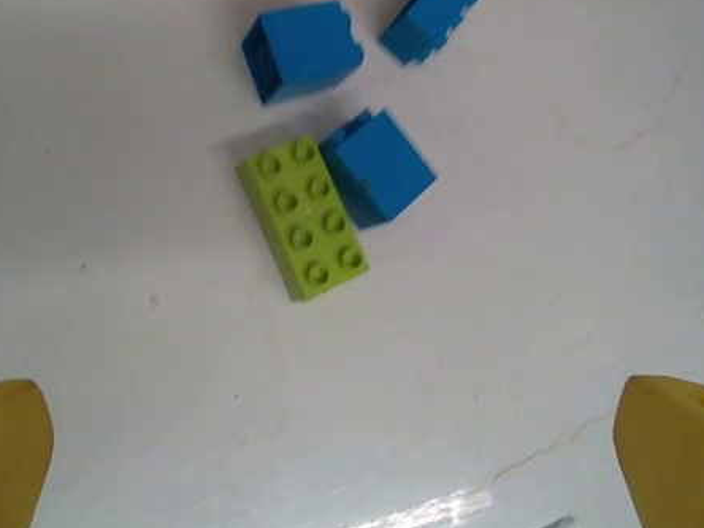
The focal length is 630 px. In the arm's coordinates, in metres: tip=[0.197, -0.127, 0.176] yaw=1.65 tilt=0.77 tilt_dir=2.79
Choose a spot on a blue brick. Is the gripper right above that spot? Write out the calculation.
Blue brick: at (300, 51)
Spot straight below the gripper: (170, 360)
Gap right in the picture: about 0.042 m
Gap up in the picture: about 0.123 m
Picture right, in the arm's axes = (cos(yaw), sin(yaw)) = (cos(1.65), sin(1.65)) = (-0.079, 0.997)
Picture up, in the arm's axes = (-sin(yaw), cos(yaw)) = (-0.997, -0.079)
Move = gap right * picture right + gap up * picture up = 0.042 * (-0.079, 0.997) + 0.123 * (-0.997, -0.079) = (-0.126, 0.032) m
Goal = tip + move = (0.197, -0.127) + (-0.126, 0.032) = (0.071, -0.095) m
Distance to move = sqrt((-0.126)^2 + 0.032^2) = 0.130 m
Lined up (within 0.02 m)? 0.130 >= 0.02, so no
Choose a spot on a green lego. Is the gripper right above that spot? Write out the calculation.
Green lego: at (297, 203)
Spot straight below the gripper: (170, 360)
Gap right in the picture: about 0.044 m
Gap up in the picture: about 0.062 m
Picture right, in the arm's axes = (cos(yaw), sin(yaw)) = (cos(1.65), sin(1.65)) = (-0.079, 0.997)
Picture up, in the arm's axes = (-sin(yaw), cos(yaw)) = (-0.997, -0.079)
Move = gap right * picture right + gap up * picture up = 0.044 * (-0.079, 0.997) + 0.062 * (-0.997, -0.079) = (-0.065, 0.039) m
Goal = tip + move = (0.197, -0.127) + (-0.065, 0.039) = (0.132, -0.088) m
Distance to move = sqrt((-0.065)^2 + 0.039^2) = 0.076 m
Lined up (within 0.02 m)? 0.076 >= 0.02, so no
